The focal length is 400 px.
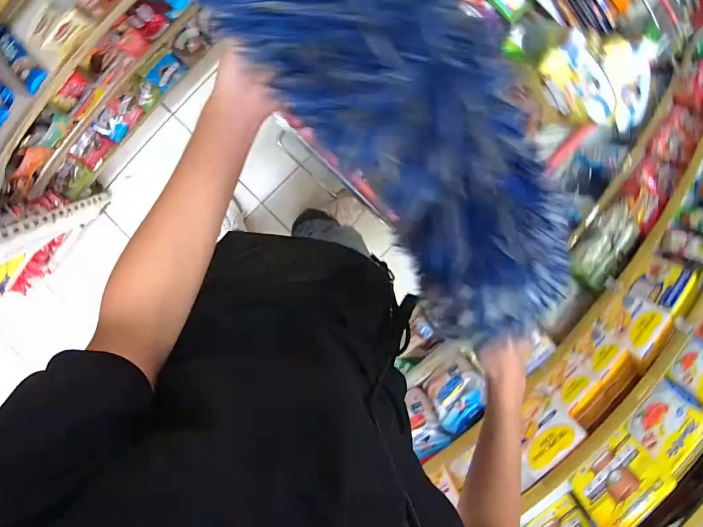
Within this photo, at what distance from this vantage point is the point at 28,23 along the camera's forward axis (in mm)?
418

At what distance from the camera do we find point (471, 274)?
0.920 ft

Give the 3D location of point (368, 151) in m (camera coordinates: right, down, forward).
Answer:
(0.010, -0.060, 0.213)

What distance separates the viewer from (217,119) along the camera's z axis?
0.299 metres

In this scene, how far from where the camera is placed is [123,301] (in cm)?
28.6

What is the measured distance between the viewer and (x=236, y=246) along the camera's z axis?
16.35 inches

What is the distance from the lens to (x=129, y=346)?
0.894 ft

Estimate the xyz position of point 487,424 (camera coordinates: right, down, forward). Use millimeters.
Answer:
(154, 174, 398)

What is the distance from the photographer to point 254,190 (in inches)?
47.21

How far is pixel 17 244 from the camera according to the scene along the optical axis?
2.034 feet

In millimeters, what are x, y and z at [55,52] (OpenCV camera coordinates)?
(-445, -323, 433)

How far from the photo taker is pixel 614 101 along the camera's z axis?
0.435m
